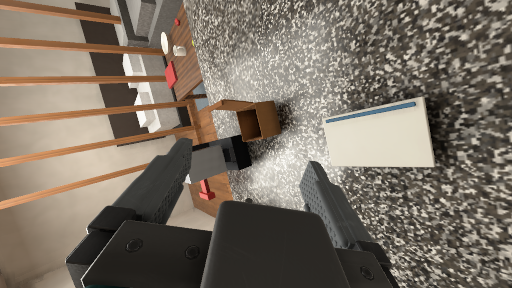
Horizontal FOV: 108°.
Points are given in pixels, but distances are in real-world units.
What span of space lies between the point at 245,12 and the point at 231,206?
1.682 ft

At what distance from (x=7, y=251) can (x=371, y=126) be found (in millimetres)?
4772

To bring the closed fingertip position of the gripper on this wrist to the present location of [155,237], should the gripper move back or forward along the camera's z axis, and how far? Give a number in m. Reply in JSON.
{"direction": "back", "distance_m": 0.095}

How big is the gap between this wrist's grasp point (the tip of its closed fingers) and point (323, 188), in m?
0.061

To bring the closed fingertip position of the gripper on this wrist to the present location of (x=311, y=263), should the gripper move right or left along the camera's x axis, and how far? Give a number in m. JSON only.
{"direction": "right", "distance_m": 0.018}

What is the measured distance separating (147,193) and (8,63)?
15.874 ft

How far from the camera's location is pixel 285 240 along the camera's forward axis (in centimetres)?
4.6

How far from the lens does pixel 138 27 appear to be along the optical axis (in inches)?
92.86

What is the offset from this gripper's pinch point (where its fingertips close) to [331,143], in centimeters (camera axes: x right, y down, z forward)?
(13.9, -1.8, 17.7)

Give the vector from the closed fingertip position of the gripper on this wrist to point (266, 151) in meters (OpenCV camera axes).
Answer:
(0.033, 0.003, 0.346)

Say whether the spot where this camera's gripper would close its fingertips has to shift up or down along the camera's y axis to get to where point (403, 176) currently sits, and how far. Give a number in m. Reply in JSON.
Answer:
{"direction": "down", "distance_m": 0.031}

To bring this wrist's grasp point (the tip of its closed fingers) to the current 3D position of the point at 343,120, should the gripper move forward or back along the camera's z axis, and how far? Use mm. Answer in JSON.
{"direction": "forward", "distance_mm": 151}

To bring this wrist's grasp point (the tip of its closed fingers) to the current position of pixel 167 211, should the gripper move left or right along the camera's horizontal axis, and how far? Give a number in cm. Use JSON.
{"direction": "left", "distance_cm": 4.6}

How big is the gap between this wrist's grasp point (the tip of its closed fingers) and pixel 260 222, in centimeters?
10.8

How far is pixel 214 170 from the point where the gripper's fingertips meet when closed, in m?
0.389

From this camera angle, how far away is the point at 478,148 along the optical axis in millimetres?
214

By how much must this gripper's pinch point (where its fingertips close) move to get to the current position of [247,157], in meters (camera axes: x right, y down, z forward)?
(-0.020, 0.023, 0.403)

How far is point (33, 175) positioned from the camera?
2940 mm

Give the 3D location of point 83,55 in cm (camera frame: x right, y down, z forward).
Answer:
(-314.1, -161.1, 342.4)

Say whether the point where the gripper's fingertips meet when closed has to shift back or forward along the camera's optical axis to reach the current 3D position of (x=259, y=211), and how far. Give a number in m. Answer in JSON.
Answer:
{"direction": "back", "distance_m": 0.105}
